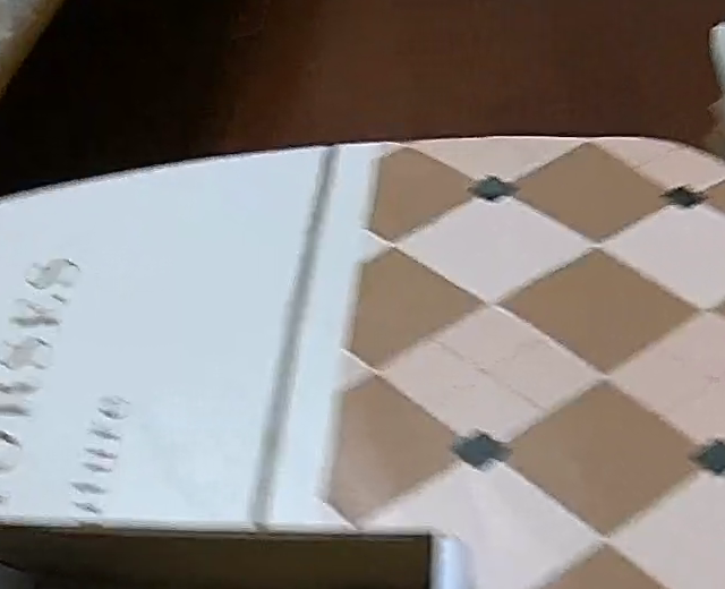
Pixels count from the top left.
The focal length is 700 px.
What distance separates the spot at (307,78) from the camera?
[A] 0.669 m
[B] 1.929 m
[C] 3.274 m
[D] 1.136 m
[D] 1.136 m
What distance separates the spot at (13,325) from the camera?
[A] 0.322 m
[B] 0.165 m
[A] 0.322 m
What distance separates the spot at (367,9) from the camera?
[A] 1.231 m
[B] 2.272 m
[A] 1.231 m
